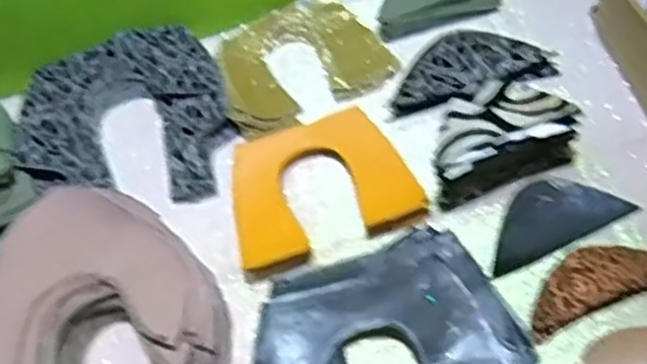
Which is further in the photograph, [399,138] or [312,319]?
[399,138]

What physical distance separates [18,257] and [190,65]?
0.747 feet

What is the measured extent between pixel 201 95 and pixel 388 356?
11.64 inches

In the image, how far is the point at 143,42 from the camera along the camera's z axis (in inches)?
29.00

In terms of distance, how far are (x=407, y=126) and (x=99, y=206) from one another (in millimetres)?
269

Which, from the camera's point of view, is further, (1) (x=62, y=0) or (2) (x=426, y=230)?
(1) (x=62, y=0)

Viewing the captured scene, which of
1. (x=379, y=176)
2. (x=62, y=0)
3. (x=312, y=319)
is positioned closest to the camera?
(x=312, y=319)

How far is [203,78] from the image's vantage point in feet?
2.319

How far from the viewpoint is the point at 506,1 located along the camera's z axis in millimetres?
728

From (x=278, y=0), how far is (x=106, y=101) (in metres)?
0.202

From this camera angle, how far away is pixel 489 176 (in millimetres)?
630

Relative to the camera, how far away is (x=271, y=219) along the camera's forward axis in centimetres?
63.0

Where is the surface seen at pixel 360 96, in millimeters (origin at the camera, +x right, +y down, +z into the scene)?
(35, -80, 706)

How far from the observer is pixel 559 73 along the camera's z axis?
67.1cm

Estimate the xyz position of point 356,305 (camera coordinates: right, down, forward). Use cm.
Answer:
(2.5, 9.3, 56.5)

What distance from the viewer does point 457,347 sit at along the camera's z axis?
54.2 centimetres

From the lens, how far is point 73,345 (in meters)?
0.608

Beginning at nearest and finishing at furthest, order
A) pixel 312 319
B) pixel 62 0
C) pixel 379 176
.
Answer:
pixel 312 319 < pixel 379 176 < pixel 62 0

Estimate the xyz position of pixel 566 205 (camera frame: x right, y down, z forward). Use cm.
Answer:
(20.0, 1.9, 60.5)

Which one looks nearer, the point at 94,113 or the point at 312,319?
the point at 312,319

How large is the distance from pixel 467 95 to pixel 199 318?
10.52 inches

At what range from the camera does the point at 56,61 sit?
0.755 meters

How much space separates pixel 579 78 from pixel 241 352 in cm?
38.5
